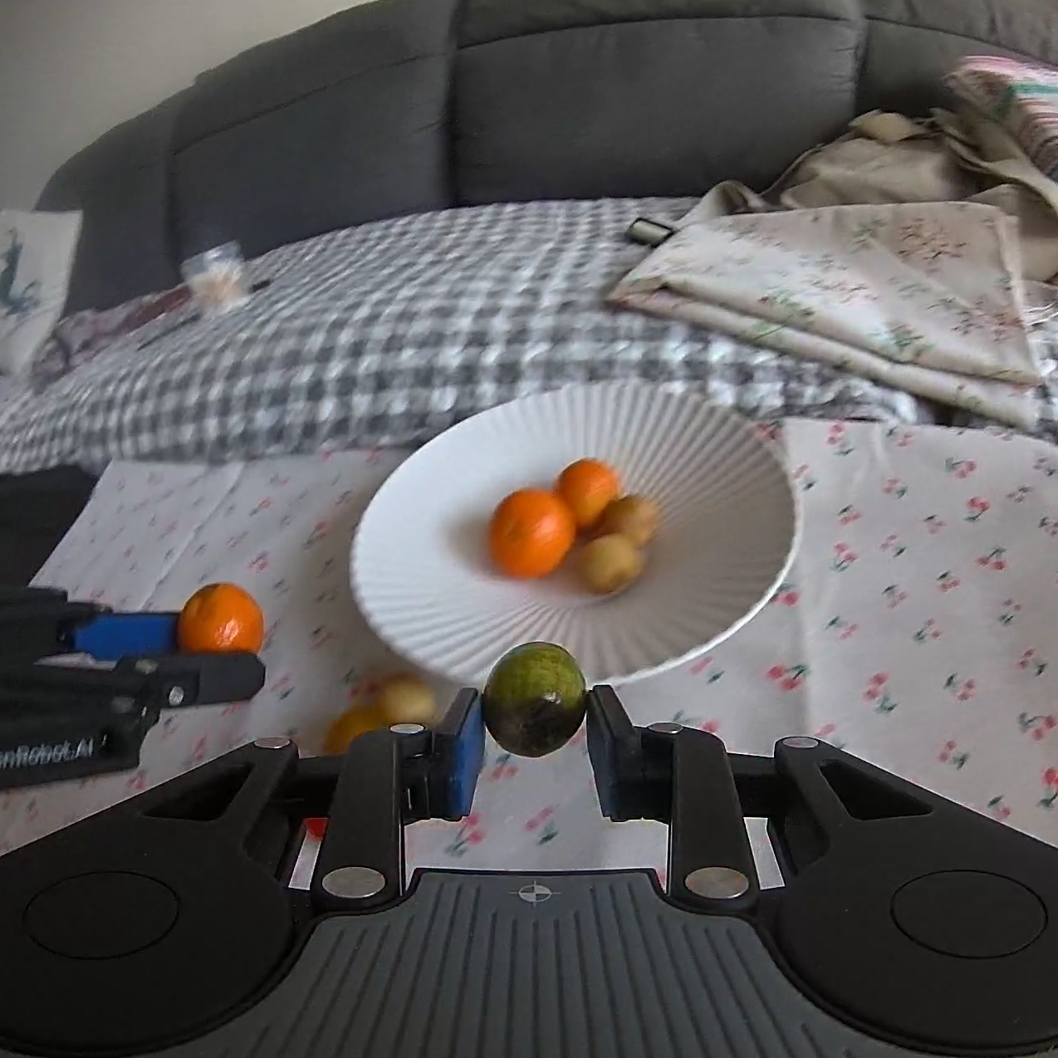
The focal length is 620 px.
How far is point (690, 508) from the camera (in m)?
0.310
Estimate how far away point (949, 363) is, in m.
0.322
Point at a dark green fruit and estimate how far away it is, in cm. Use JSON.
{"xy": [533, 699], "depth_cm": 12.9}
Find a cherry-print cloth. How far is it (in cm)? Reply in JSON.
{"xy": [951, 609], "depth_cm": 24.5}
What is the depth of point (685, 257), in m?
0.435
